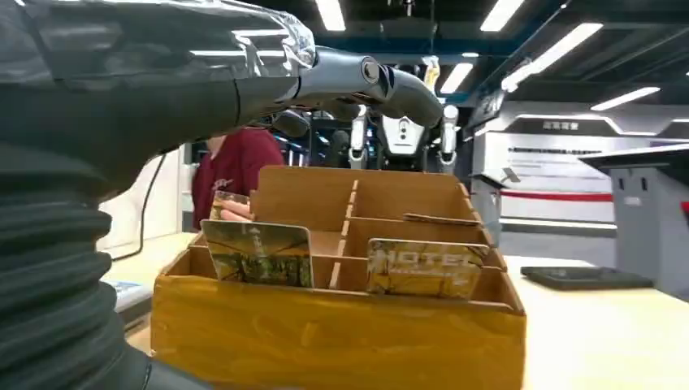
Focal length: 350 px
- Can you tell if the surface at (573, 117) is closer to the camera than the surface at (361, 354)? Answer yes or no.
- No
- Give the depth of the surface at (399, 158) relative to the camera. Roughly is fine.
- Approximately 2.10 meters
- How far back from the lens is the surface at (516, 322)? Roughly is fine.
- Approximately 0.17 meters
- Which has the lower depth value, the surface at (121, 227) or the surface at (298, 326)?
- The surface at (298, 326)
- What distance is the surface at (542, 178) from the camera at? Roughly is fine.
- Approximately 5.87 meters
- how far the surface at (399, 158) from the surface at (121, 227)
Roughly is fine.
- Approximately 1.69 meters
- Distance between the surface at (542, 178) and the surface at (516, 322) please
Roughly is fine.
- Approximately 6.54 meters
